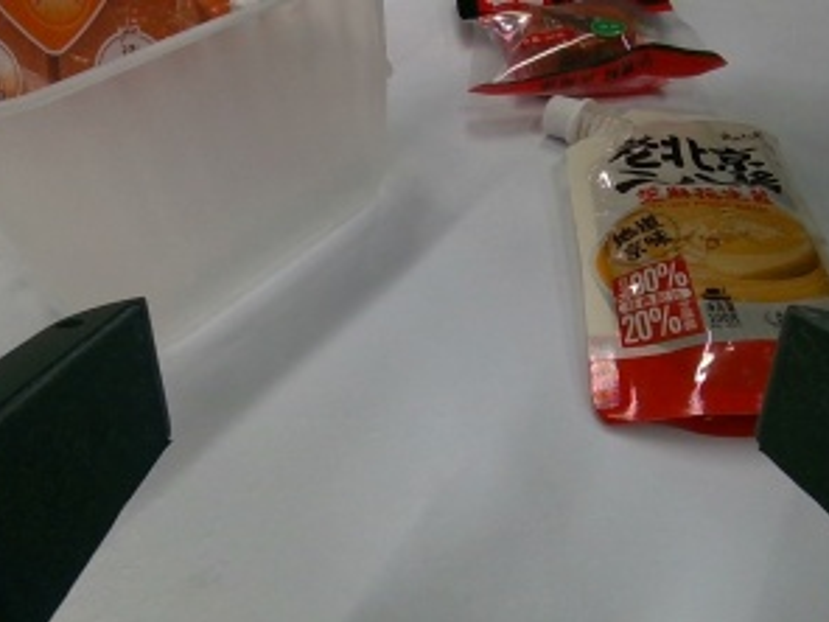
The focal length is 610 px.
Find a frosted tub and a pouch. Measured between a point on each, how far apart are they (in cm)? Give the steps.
Frosted tub: at (175, 169), depth ≈ 16.7 cm
Pouch: at (704, 264), depth ≈ 18.7 cm
Offset in the image plane ≈ 15.7 cm
Depth offset = 18.7 - 16.7 = 2.0 cm
Total distance = √(offset in the image plane² + depth offset²) = √(15.7² + 2.0²) = 15.8 cm
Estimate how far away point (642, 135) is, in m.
0.24
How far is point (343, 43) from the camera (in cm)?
19.0
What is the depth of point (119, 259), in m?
0.17
